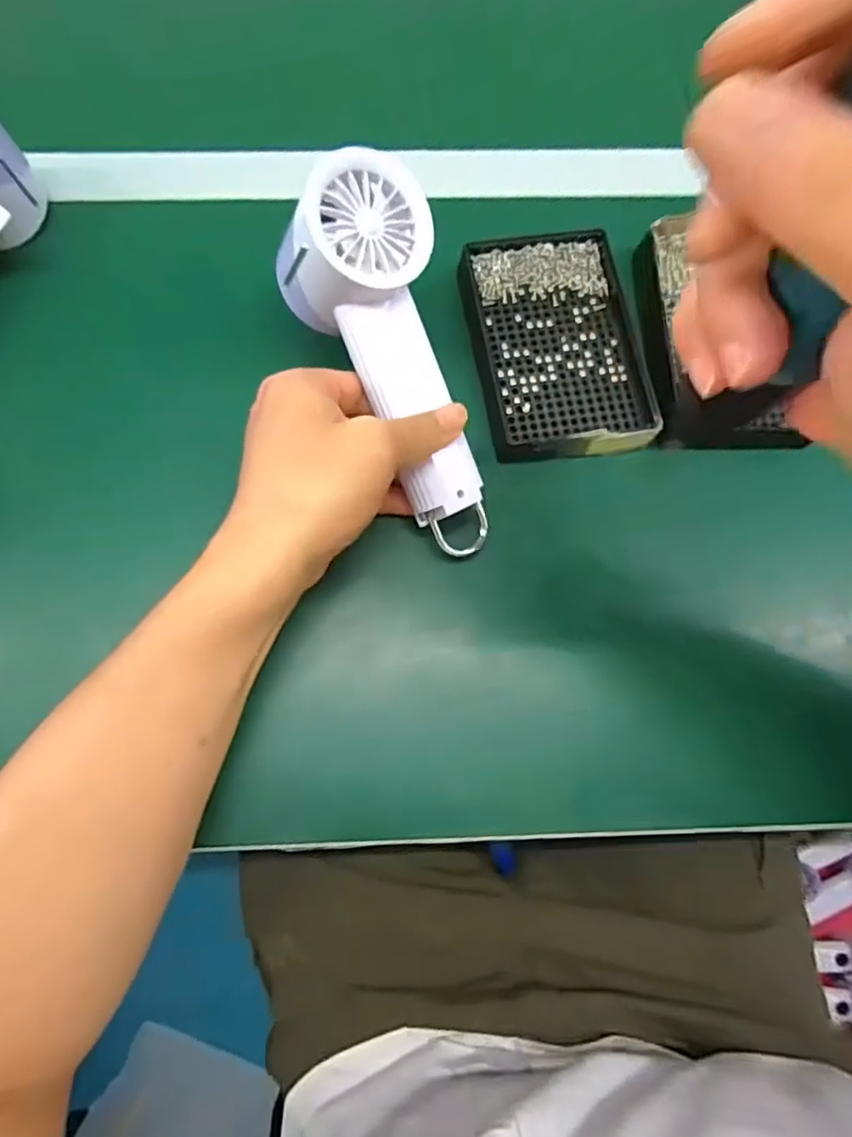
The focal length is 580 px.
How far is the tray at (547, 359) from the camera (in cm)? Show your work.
Edges: (533, 237), (581, 457)
True span: about 13.4 cm
Span in the image = sqrt((581 - 533)^2 + (457 - 237)^2) = 225 px
Distance = focal length * true span / span in the image = 580 * 13.4 / 225 = 34.5 cm
